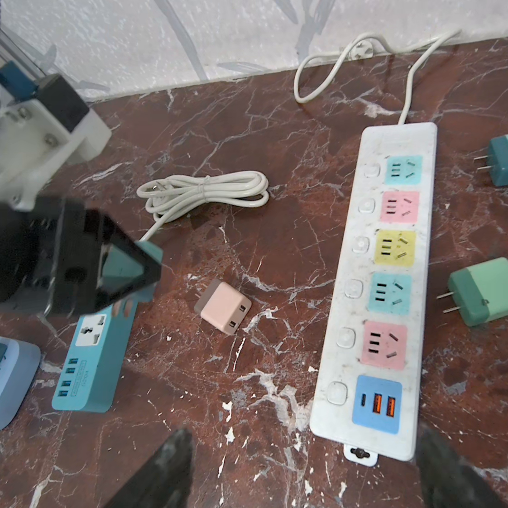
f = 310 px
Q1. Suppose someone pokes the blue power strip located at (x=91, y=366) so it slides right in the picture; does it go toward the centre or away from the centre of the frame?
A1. toward the centre

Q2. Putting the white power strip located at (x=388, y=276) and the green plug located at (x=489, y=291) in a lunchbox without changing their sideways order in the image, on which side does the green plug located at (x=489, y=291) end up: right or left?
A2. right

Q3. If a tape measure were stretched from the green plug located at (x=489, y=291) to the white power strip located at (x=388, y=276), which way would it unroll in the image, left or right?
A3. left

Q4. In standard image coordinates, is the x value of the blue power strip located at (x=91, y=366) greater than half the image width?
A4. no

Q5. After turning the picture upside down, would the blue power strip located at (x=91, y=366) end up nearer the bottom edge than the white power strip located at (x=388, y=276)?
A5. no

